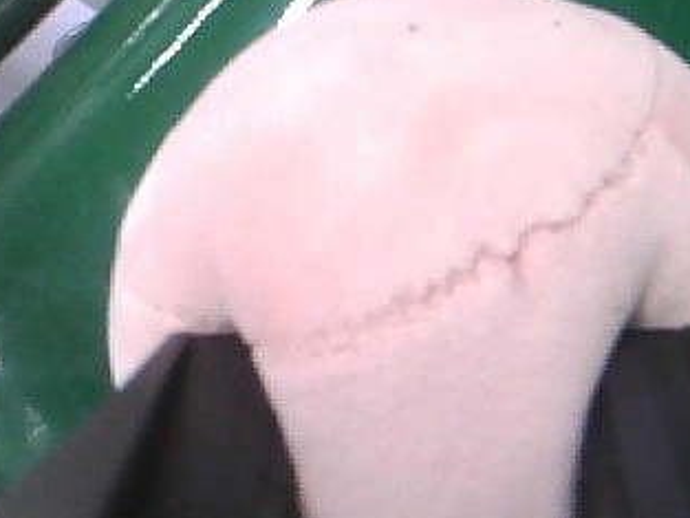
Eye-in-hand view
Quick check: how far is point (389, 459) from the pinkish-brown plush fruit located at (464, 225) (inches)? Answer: 0.8
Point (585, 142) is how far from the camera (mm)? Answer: 99
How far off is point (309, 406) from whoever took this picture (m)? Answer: 0.097
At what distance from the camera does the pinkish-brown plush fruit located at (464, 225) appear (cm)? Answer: 9.3
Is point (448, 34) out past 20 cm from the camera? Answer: no
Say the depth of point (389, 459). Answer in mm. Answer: 97
